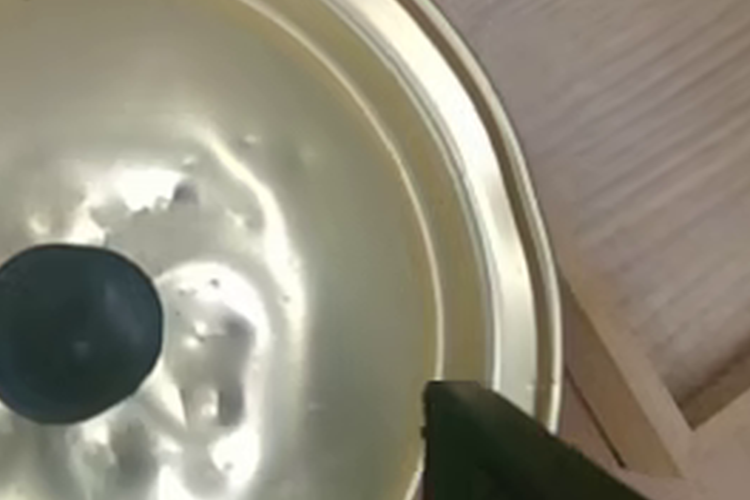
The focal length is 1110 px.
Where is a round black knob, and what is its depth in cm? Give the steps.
Pixel: (66, 316)
Edge pixels: (66, 245), (66, 421)
Size in the image = 421 - 245 = 176 px
True size: about 2.5 cm
Depth = focal length * true size / size in the image = 1110 * 2.5 / 176 = 15.8 cm
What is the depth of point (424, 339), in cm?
19.5
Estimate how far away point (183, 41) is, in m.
0.194
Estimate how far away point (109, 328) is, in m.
0.154
